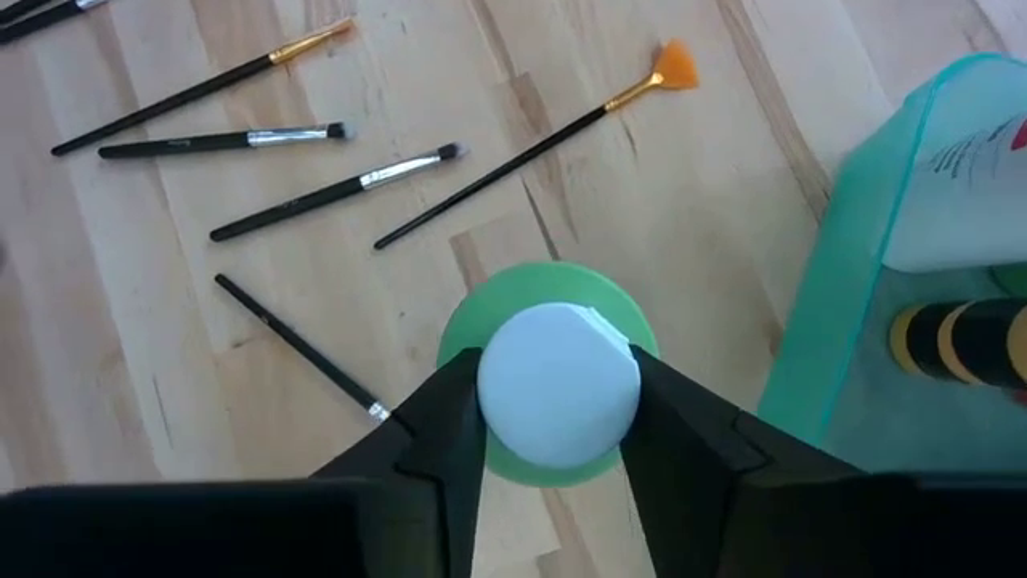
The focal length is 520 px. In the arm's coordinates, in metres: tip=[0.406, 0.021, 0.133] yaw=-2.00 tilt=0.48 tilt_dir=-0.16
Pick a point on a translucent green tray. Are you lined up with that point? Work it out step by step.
Translucent green tray: pixel (974, 95)
Where the gripper would land: (563, 373)
Gap right in the image ≈ 0.144 m
Gap up in the image ≈ 0.094 m
Image right, in the arm's axes = (cos(yaw), sin(yaw)) = (cos(-2.00), sin(-2.00)) = (-0.416, -0.909)
Image up, in the arm's axes = (-sin(yaw), cos(yaw)) = (0.909, -0.416)
Move = gap right × image right + gap up × image up = 0.144 × (-0.416, -0.909) + 0.094 × (0.909, -0.416) = (0.026, -0.170) m
New position = tip + move = (0.406, 0.021) + (0.026, -0.170) = (0.432, -0.149) m
Distance to move = √(0.026² + (-0.170)²) = 0.172 m
Lined up (within 0.02 m)? 0.172 ≥ 0.02, so no
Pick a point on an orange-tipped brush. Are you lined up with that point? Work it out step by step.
Orange-tipped brush: pixel (676, 74)
Where the gripper would land: (563, 373)
Gap right in the image ≈ 0.050 m
Gap up in the image ≈ 0.135 m
Image right, in the arm's axes = (cos(yaw), sin(yaw)) = (cos(-2.00), sin(-2.00)) = (-0.416, -0.909)
Image up, in the arm's axes = (-sin(yaw), cos(yaw)) = (0.909, -0.416)
Move = gap right × image right + gap up × image up = 0.050 × (-0.416, -0.909) + 0.135 × (0.909, -0.416) = (0.102, -0.102) m
New position = tip + move = (0.406, 0.021) + (0.102, -0.102) = (0.508, -0.081) m
Distance to move = √(0.102² + (-0.102)²) = 0.144 m
Lined up (within 0.02 m)? 0.144 ≥ 0.02, so no
